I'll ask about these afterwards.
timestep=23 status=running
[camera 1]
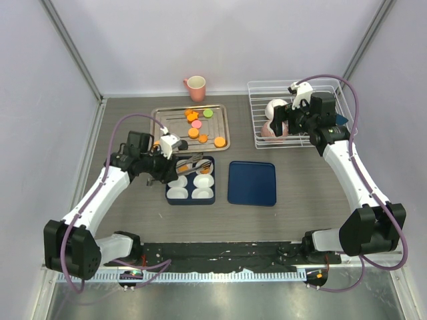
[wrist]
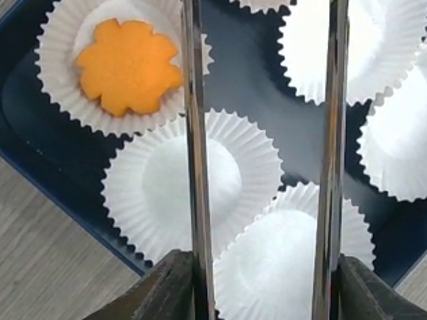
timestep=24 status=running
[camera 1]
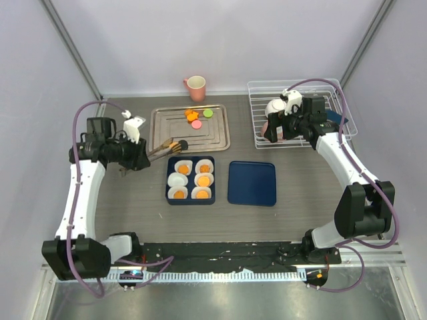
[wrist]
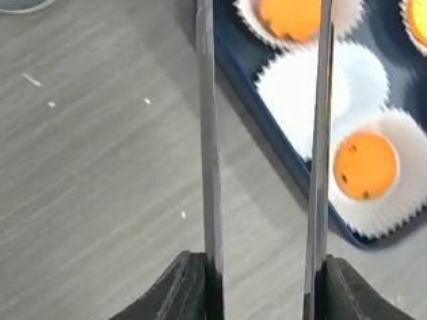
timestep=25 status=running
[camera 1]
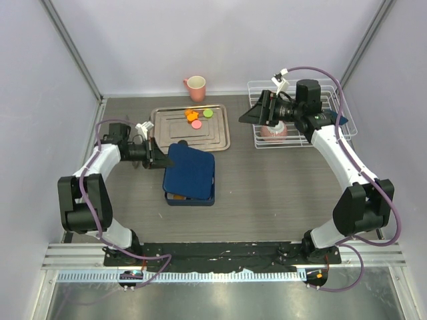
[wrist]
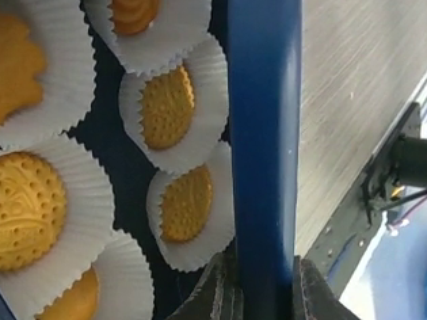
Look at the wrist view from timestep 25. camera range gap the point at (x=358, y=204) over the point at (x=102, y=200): 0.33 metres
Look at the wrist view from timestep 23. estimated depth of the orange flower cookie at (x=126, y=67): 0.24 metres
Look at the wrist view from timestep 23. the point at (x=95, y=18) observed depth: 0.24 metres
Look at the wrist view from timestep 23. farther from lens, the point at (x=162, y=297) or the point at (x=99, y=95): the point at (x=99, y=95)
